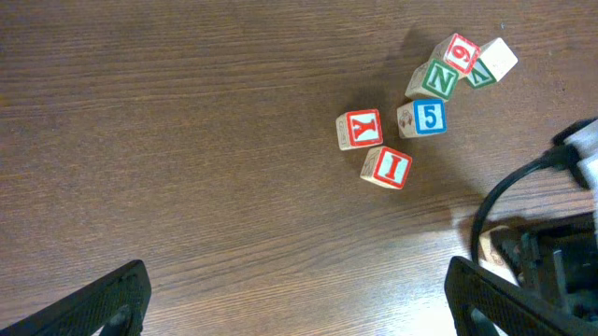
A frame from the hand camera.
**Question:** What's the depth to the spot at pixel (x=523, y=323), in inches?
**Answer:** About 2.5 inches.

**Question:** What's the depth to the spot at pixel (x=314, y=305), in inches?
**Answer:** About 11.1 inches.

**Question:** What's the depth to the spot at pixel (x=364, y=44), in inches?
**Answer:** About 11.7 inches.

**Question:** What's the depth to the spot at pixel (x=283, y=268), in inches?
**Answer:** About 10.9 inches.

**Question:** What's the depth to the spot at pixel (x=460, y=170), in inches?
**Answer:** About 12.2 inches.

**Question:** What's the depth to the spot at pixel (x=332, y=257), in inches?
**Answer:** About 11.2 inches.

